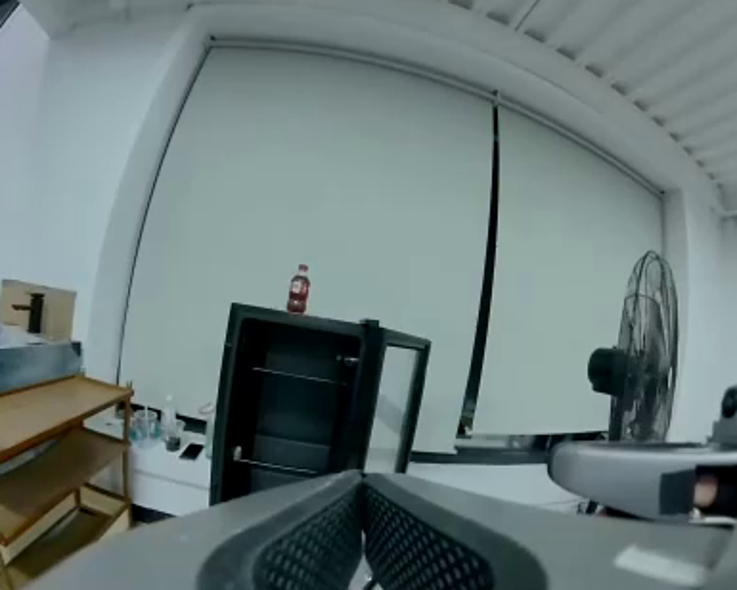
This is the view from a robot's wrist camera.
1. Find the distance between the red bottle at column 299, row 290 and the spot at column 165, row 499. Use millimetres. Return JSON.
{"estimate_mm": 1094}
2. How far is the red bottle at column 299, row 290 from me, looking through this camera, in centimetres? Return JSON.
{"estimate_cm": 86.9}
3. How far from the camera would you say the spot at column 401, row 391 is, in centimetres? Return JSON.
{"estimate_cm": 98.6}
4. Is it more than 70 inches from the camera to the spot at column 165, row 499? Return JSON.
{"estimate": false}
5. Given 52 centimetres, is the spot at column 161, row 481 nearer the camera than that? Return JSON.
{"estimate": false}
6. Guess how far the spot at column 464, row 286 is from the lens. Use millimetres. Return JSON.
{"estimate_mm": 1425}
